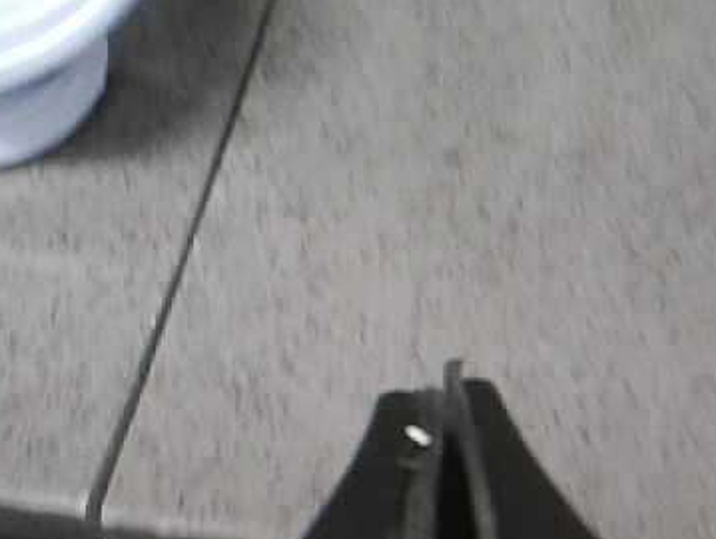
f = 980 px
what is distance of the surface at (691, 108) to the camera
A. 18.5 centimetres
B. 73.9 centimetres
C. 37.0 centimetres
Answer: C
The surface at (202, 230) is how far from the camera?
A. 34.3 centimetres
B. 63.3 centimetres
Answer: A
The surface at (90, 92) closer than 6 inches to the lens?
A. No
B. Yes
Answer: A
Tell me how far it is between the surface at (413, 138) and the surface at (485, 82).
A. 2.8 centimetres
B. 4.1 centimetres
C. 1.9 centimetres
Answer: B
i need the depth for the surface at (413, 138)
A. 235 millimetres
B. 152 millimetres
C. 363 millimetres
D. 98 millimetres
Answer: C
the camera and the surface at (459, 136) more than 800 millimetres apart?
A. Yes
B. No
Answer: B
